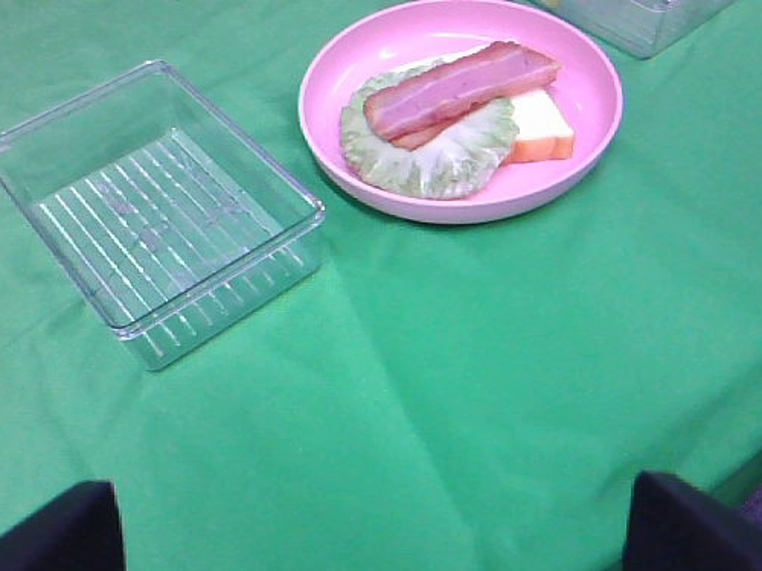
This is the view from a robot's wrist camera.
(1) how far the bacon strip at [441, 95] from gripper fingers
(Unit: centimeters) Leave out the unit.
Solution: 41.4
